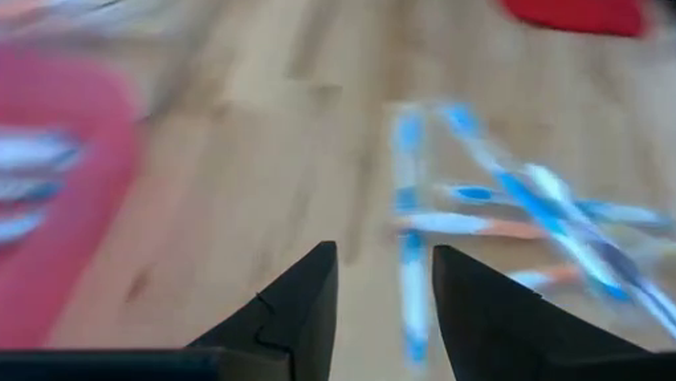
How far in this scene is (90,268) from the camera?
0.261 metres

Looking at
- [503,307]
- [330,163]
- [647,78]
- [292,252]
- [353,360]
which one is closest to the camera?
[503,307]

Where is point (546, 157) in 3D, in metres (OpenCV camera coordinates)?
(0.174, -0.028, 0.352)

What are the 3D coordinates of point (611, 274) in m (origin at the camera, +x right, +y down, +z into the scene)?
(0.193, 0.059, 0.296)

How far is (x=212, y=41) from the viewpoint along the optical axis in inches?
14.72

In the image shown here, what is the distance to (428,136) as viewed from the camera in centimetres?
34.8

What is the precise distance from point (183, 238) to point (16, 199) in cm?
10.3

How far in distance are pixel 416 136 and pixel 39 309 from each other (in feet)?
0.911

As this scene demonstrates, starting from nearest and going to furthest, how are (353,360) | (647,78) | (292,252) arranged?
(353,360) → (292,252) → (647,78)

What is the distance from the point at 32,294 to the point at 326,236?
0.577 feet

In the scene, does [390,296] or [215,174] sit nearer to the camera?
[390,296]

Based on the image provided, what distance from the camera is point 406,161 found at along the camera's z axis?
33.1cm

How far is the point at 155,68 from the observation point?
13.77 inches

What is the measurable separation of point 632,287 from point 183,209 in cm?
31.5

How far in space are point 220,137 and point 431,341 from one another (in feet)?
0.674

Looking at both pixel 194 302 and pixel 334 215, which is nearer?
pixel 194 302

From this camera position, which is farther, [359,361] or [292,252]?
[292,252]

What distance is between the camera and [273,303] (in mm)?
74

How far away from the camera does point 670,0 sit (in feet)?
1.664

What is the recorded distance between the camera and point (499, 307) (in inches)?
2.82

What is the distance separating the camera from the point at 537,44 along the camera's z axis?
43.0 centimetres

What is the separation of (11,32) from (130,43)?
0.082m

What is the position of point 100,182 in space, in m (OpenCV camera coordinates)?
(-0.154, -0.005, 0.280)
